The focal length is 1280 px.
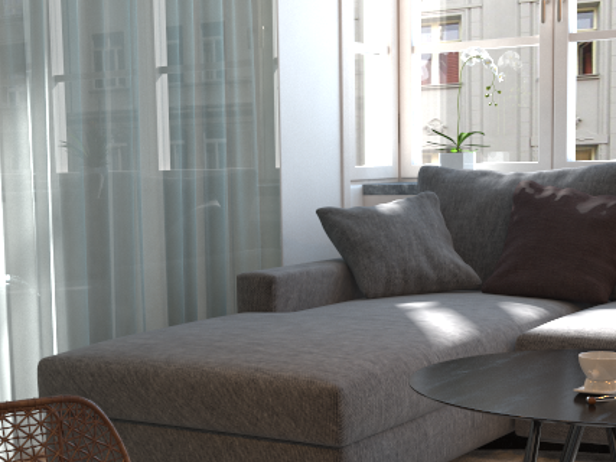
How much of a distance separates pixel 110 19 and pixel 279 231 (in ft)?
3.88

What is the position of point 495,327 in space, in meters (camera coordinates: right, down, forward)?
(0.55, 0.28, 3.80)

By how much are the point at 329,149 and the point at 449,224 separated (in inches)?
25.9

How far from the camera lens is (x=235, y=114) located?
458cm

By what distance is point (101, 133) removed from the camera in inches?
156

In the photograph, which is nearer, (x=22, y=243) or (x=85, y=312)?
(x=22, y=243)

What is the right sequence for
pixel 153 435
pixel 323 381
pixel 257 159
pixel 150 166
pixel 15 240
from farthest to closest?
pixel 257 159
pixel 150 166
pixel 15 240
pixel 153 435
pixel 323 381

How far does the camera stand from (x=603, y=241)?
4.33 meters

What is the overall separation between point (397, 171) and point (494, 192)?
96 cm

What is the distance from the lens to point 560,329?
148 inches

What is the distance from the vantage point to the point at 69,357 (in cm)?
341

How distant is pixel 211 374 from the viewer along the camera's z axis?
10.3 ft

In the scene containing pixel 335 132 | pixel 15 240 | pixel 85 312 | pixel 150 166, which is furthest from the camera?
pixel 335 132

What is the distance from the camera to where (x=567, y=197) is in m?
4.49

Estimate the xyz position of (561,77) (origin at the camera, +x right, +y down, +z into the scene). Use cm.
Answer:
(100, -60, 524)

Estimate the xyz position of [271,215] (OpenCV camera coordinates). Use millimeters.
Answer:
(-137, -55, 4795)

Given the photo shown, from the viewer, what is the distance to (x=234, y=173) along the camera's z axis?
458 centimetres

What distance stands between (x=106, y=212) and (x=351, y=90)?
160cm

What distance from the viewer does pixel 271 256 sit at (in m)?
4.80

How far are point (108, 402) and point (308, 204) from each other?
6.14 ft

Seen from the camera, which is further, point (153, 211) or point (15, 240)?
point (153, 211)

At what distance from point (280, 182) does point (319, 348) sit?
5.34 ft

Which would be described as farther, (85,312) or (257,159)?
(257,159)
